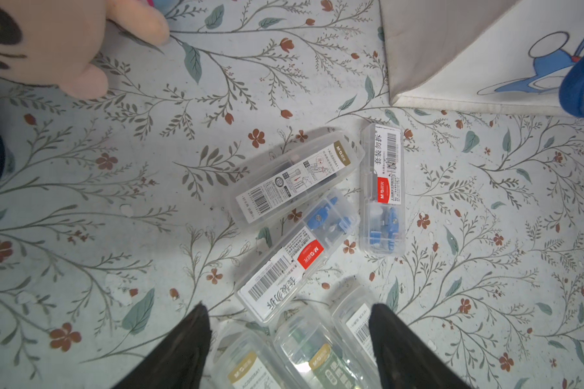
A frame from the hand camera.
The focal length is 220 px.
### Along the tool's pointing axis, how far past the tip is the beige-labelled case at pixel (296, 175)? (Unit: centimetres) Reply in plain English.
The forward distance from the fingertips along the tool axis to the beige-labelled case at pixel (296, 175) is 13.1 centimetres.

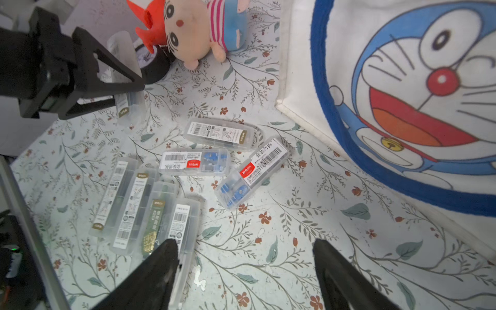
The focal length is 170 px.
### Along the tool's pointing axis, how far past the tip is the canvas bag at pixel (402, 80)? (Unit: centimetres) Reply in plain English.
The forward distance from the fingertips along the tool axis to the canvas bag at pixel (402, 80) is 8.0 centimetres.

